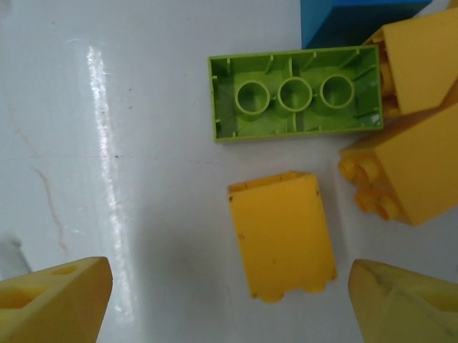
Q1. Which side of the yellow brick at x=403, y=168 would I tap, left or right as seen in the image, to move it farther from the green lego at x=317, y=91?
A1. left

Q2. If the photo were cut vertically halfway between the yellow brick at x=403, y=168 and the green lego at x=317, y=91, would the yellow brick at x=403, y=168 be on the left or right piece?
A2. right

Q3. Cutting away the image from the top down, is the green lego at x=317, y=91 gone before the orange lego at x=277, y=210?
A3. yes

